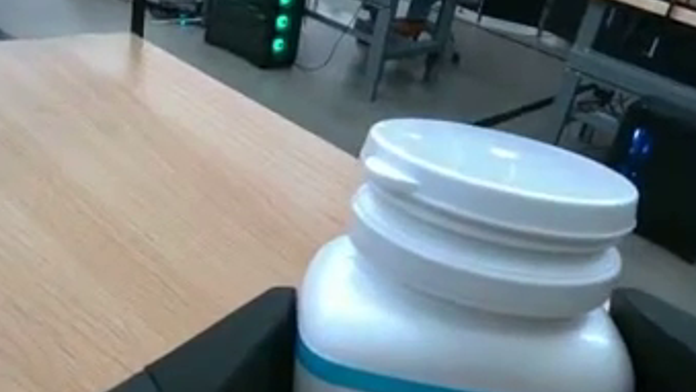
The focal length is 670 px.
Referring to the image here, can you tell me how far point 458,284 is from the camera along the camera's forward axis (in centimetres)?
8.4

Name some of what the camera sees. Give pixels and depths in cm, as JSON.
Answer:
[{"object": "white melatonin bottle", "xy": [456, 388], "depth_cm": 8.4}]

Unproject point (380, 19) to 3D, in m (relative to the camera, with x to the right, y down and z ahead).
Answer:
(0.137, -0.708, 2.702)

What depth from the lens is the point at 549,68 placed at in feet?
12.697

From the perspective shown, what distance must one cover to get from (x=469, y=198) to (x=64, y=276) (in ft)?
0.471

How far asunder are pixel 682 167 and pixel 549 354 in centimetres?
254.9

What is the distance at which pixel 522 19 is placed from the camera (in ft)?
10.596

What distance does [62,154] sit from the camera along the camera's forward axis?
0.822 feet

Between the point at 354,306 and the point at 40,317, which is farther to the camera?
the point at 40,317

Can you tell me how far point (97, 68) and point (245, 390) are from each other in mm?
286

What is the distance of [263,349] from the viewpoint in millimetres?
90

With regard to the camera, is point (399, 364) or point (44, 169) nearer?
point (399, 364)

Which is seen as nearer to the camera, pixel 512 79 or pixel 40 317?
pixel 40 317

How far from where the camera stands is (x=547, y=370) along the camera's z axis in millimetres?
85

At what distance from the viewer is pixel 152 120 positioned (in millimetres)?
294

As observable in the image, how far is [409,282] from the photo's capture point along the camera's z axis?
0.086 m

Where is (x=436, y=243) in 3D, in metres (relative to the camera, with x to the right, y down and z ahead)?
(0.012, 0.006, 0.086)

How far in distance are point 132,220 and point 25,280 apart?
42 millimetres
